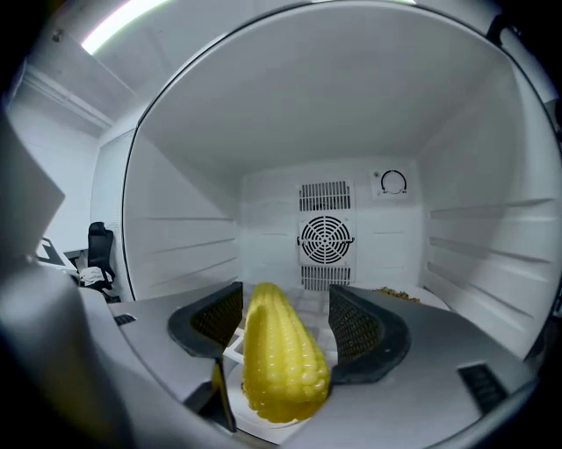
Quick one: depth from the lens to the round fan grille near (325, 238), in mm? 211 mm
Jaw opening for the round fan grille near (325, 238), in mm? 81 mm
